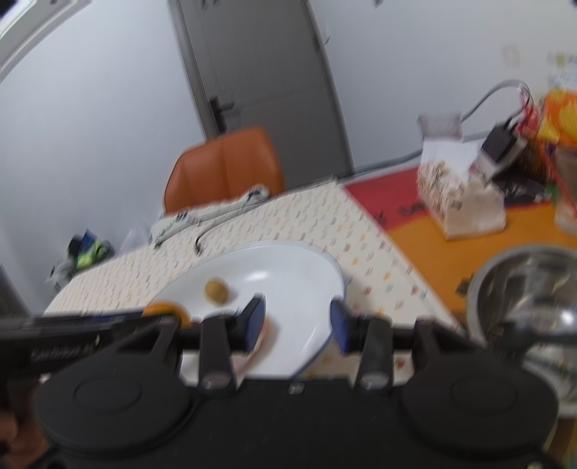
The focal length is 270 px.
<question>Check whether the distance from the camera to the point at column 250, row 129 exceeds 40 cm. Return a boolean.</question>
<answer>True</answer>
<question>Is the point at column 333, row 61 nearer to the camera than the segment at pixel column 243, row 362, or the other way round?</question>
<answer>The segment at pixel column 243, row 362</answer>
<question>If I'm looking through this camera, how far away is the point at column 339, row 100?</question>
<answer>155.6 cm</answer>
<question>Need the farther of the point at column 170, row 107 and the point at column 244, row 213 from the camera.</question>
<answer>The point at column 170, row 107</answer>
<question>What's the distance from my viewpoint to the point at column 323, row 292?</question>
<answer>22.8 cm</answer>
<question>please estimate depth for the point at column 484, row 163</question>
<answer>38.3 cm</answer>
